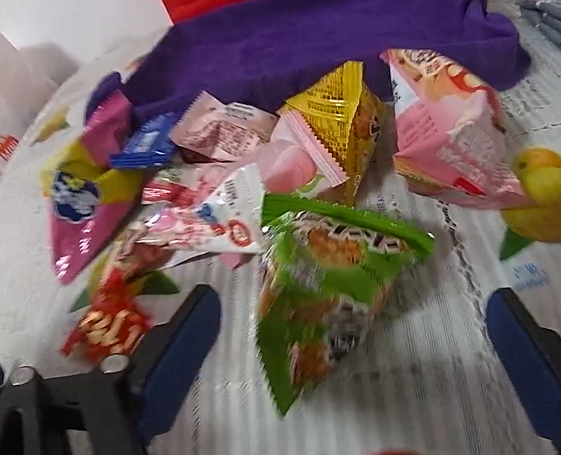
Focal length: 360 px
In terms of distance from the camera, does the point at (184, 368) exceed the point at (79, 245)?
no
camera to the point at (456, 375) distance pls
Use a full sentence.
The photo places the point at (456, 375) at a depth of 11.8 cm.
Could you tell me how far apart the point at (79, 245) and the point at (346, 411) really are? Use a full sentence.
Going straight from the point at (79, 245) to the point at (346, 411) covers 19.6 cm.
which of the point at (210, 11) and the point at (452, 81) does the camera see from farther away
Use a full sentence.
Ranking the point at (210, 11) and the point at (452, 81) by depth, the farther comes out as the point at (210, 11).
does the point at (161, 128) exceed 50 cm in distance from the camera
no
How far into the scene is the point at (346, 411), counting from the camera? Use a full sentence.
Along the camera's viewing axis, the point at (346, 411) is 12.5 cm out.
